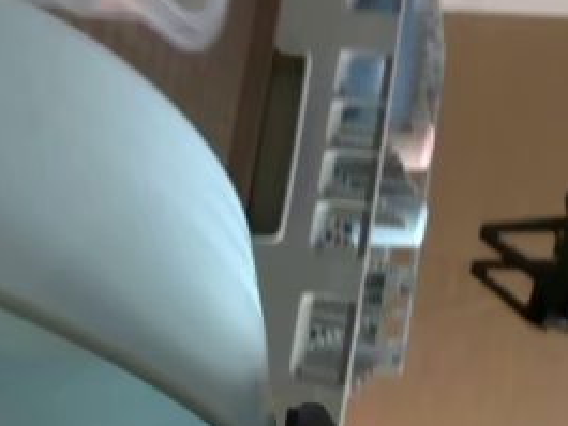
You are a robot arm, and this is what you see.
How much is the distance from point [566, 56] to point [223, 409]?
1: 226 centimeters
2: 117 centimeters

2: 117 centimeters

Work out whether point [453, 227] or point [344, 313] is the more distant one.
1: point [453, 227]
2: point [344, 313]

1: point [453, 227]

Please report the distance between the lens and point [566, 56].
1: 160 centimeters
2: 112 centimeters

2: 112 centimeters

